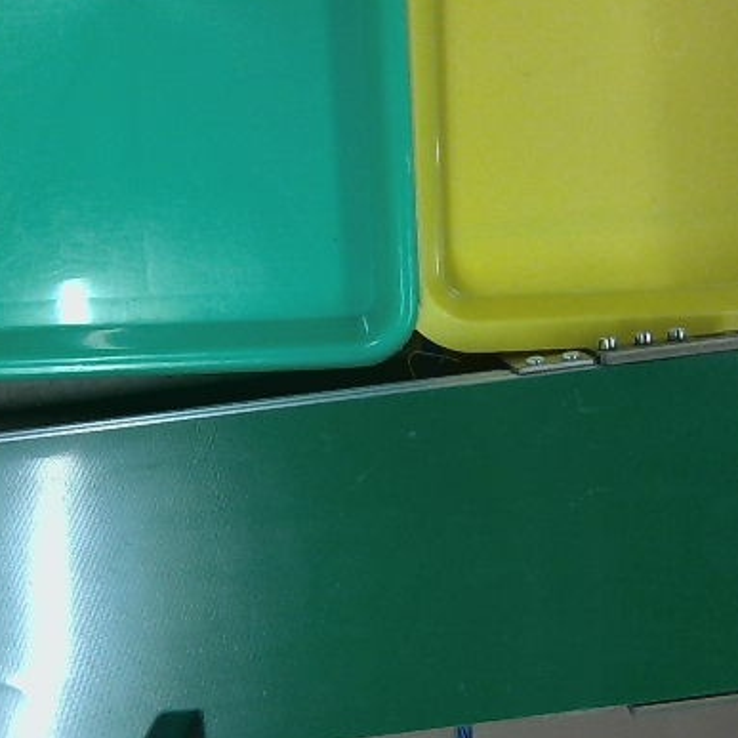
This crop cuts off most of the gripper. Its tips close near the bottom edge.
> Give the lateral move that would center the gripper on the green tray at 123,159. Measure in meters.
0.141 m to the left.
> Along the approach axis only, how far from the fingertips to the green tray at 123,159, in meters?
That'd be 0.262 m.
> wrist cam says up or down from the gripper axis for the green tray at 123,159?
Should be up.
